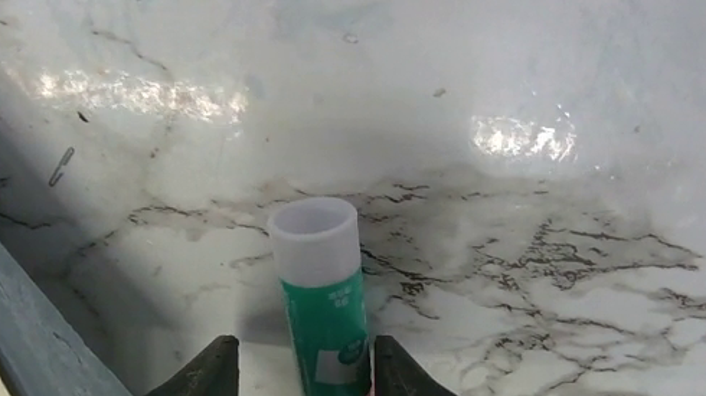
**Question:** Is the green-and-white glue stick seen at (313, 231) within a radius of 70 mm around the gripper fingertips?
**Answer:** Yes

